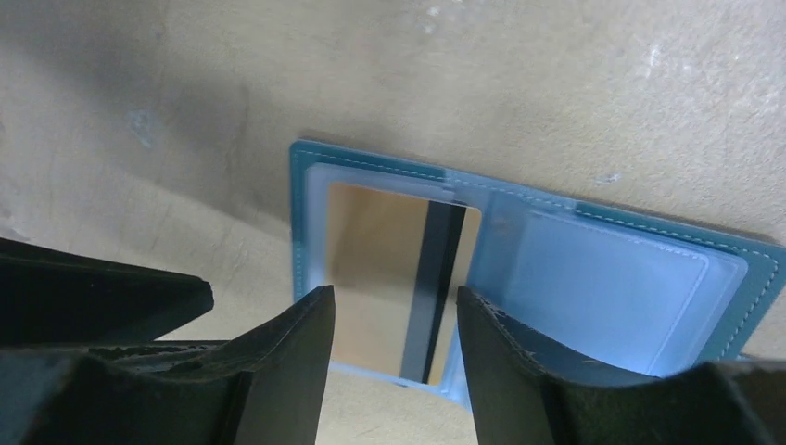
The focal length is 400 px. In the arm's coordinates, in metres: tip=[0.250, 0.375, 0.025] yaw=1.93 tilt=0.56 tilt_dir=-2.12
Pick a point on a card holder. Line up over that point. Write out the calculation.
Card holder: at (648, 289)
Spot straight below the gripper: (405, 285)
Offset right in the image ≈ 0.081 m
Offset up in the image ≈ 0.014 m
Image right, in the arm's axes = (cos(yaw), sin(yaw)) = (cos(1.93), sin(1.93)) = (-0.352, 0.936)
Image up, in the arm's axes = (-sin(yaw), cos(yaw)) = (-0.936, -0.352)
Move = offset right × image right + offset up × image up = 0.081 × (-0.352, 0.936) + 0.014 × (-0.936, -0.352) = (-0.042, 0.071) m
Target = tip + move = (0.250, 0.375) + (-0.042, 0.071) = (0.208, 0.446) m
Distance to move = √((-0.042)² + 0.071²) = 0.082 m
Already lined up (within 0.02 m)? 0.082 ≥ 0.02, so no
